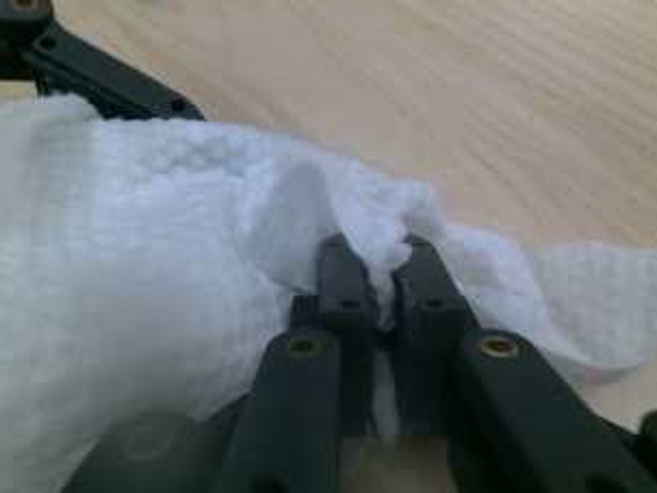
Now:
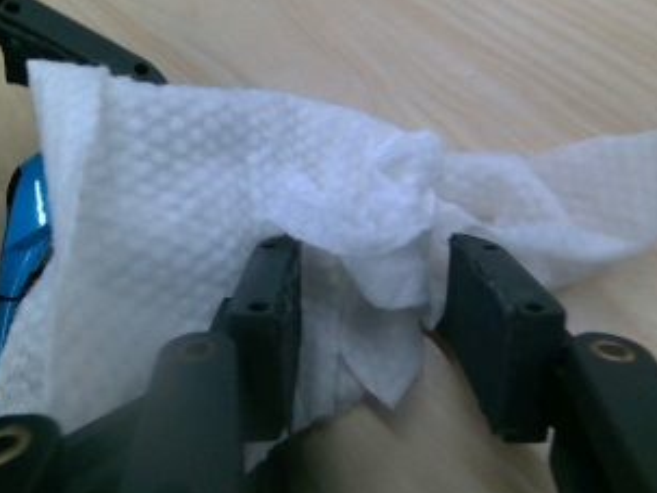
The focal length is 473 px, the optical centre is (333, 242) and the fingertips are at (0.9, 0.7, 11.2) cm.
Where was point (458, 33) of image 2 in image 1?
[512, 72]
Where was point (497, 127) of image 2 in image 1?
[558, 174]
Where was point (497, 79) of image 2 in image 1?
[557, 122]
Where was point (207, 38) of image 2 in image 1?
[243, 73]
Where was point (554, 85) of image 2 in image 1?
[621, 130]
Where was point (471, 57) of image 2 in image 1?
[527, 98]
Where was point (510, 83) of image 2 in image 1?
[571, 127]
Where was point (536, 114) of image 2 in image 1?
[602, 161]
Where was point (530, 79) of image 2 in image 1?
[593, 122]
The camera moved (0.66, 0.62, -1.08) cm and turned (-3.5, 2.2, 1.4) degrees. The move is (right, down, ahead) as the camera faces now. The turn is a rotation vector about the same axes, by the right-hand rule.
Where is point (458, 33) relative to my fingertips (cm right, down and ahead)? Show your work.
Same point in image 1: (512, 72)
Lens distortion: small
With the camera's turn undone = (512, 72) rotated by (3.5, -2.2, -1.4) degrees = (491, 37)
Shift in x = 491 - 458 = 33 px
Pixels from centre = 491 - 333 = 158 px
Depth = (focal length × move right - pixels from centre × move ahead) / shift = (473 × 0.66 - 158 × (-1.08)) / 33 = (312.18 - (-170.64)) / 33 = 482.82 / 33 = 14.6 cm
Right of the camera = (x - centre x) × depth / focal length = (458 - 333) × 14.6 / 473 = 3.9 cm
Down from the camera = (y - centre y) × depth / focal length = (33 - 242) × 14.6 / 473 = -6.5 cm
From the fingertips = (right, down, depth) - fingertips = (3.9, -6.5, 14.6) - (0.9, 0.7, 11.2) = (3.0, -7.2, 3.4) cm
Would closing now pinch that exact spot? no
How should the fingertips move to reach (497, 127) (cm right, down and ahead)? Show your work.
Same point in image 1: (558, 174)
Lens distortion: small
With the camera's turn undone = (558, 174) rotated by (3.5, -2.2, -1.4) degrees = (536, 140)
Shift in x = 536 - 497 = 39 px
Pixels from centre = 536 - 333 = 203 px
Depth = (focal length × move right - pixels from centre × move ahead) / shift = (473 × 0.66 - 203 × (-1.08)) / 39 = (312.18 - (-219.24)) / 39 = 531.42 / 39 = 13.6 cm
Right of the camera = (x - centre x) × depth / focal length = (497 - 333) × 13.6 / 473 = 4.7 cm
Down from the camera = (y - centre y) × depth / focal length = (127 - 242) × 13.6 / 473 = -3.3 cm
From the fingertips = (right, down, depth) - fingertips = (4.7, -3.3, 13.6) - (0.9, 0.7, 11.2) = (3.8, -4.0, 2.4) cm
Would closing now pinch that exact spot? no
